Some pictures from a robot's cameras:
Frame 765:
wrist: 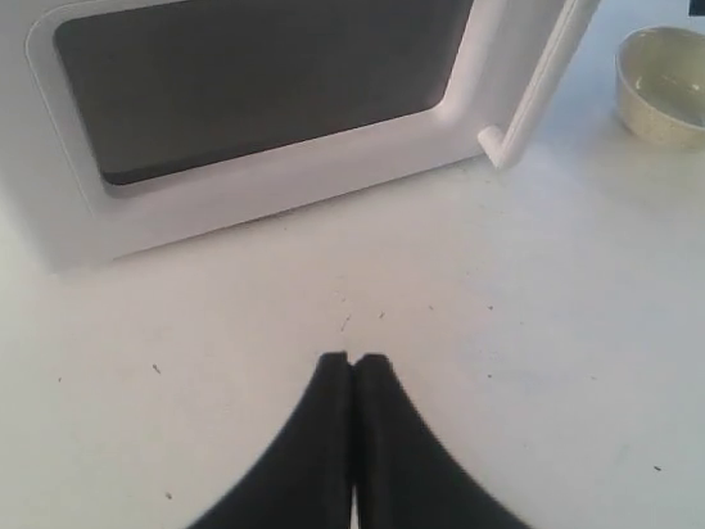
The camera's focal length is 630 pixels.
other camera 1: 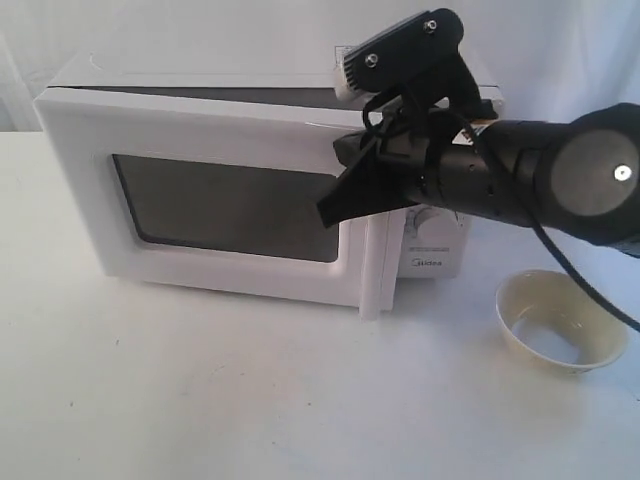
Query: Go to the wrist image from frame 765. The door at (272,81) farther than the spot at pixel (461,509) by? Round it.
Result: 0.29 meters
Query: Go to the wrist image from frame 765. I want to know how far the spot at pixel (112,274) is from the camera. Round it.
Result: 0.43 meters
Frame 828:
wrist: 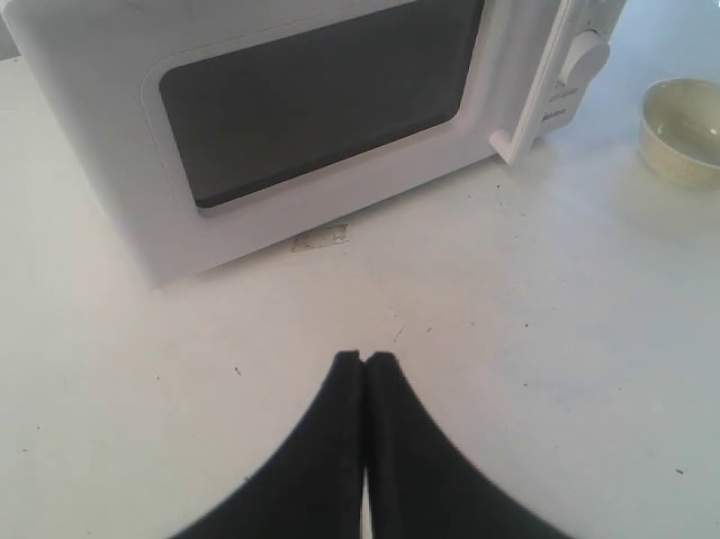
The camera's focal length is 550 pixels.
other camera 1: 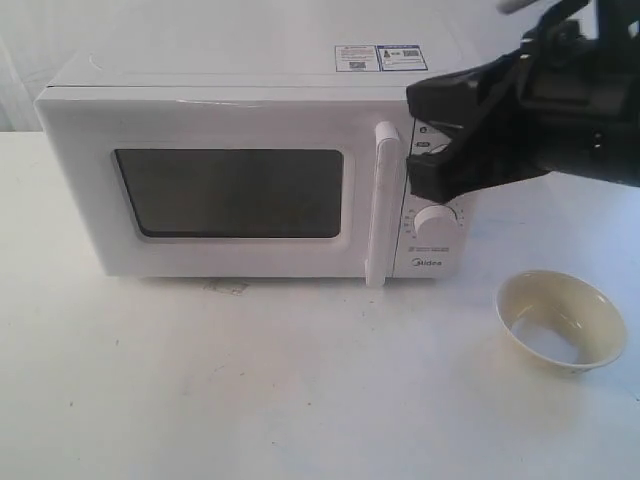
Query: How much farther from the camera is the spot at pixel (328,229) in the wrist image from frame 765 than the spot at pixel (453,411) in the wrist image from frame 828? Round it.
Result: 0.08 meters
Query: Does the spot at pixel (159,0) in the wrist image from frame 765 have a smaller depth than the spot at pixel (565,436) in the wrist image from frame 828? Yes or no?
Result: yes
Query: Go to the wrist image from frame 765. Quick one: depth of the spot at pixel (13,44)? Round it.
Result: 0.26 meters
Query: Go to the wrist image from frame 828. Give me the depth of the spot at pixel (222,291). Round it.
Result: 0.45 meters
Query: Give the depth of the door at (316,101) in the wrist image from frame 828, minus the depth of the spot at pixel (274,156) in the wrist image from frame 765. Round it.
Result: -0.06 meters
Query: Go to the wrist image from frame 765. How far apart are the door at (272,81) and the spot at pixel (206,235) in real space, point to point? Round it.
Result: 0.14 meters
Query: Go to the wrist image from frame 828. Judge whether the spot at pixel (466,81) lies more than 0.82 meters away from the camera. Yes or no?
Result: no
